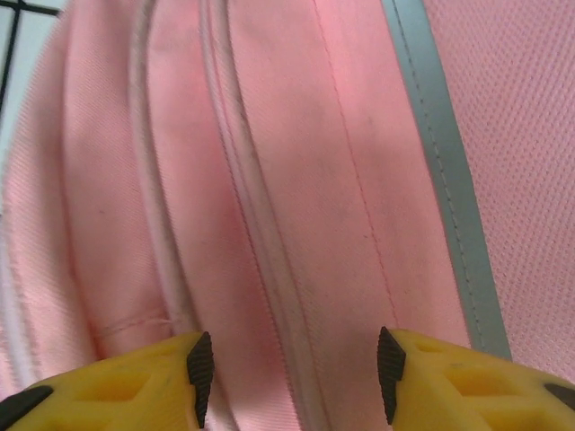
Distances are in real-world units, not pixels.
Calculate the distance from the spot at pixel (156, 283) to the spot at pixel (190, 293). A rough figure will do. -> 1 cm
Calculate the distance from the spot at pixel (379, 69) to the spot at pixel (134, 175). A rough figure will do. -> 8 cm
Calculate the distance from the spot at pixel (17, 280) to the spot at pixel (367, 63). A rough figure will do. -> 11 cm
